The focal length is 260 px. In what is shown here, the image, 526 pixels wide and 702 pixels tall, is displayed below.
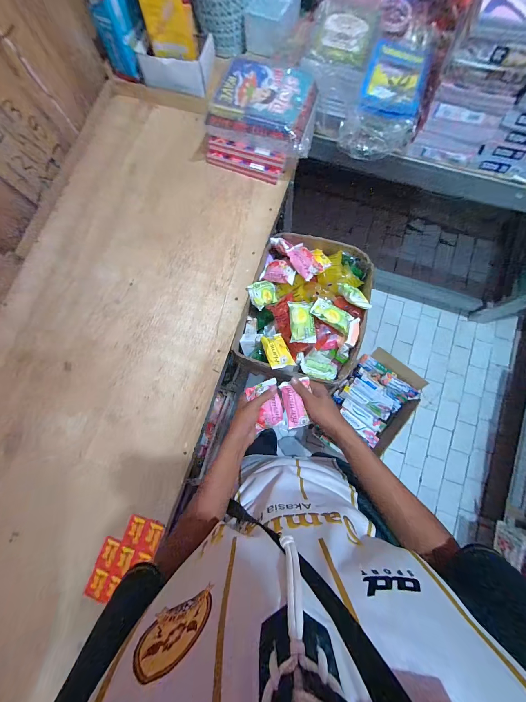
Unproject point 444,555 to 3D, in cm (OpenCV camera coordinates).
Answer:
(25.5, 28.7, 37.2)

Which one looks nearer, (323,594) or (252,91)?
(323,594)

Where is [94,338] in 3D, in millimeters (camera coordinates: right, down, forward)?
(-417, -31, 656)

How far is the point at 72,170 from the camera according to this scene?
76.2 cm

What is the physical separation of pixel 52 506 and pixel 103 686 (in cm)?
53.4

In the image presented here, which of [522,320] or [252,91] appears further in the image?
[522,320]

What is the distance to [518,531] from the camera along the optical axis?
92.7cm

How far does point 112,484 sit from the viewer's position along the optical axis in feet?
1.944

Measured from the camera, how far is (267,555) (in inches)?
10.66

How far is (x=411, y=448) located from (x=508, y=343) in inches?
29.22

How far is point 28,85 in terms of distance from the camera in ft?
2.161

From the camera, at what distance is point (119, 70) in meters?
0.803

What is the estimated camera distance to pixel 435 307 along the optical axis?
1404mm

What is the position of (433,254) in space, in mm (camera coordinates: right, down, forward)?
(973, -548, 1505)

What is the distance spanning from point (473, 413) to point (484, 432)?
0.102 m

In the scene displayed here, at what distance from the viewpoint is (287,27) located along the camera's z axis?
745mm

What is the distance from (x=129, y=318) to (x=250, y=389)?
366 mm

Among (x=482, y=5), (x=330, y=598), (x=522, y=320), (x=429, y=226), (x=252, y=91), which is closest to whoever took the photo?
(x=330, y=598)

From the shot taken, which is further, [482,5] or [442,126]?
[442,126]

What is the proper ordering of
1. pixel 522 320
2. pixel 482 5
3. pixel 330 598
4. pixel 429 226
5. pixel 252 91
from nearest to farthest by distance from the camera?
pixel 330 598 → pixel 482 5 → pixel 252 91 → pixel 522 320 → pixel 429 226

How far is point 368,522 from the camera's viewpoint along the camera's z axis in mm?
374

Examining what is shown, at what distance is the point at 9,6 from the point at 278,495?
1.171 metres

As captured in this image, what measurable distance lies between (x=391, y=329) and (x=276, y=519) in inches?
50.86
